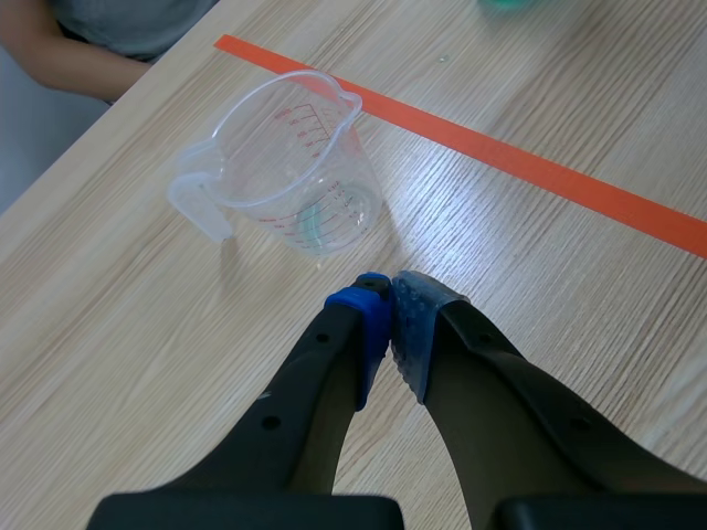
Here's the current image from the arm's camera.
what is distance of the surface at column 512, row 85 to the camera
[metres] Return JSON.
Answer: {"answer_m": 0.308}
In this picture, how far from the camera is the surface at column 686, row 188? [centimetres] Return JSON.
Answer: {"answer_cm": 23.6}
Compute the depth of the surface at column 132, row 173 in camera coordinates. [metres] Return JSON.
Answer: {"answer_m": 0.416}
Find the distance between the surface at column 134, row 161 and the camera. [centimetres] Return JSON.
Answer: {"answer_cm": 42.3}
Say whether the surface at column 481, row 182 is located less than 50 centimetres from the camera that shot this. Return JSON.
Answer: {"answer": true}
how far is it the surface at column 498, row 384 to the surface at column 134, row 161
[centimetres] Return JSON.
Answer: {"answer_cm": 44.5}
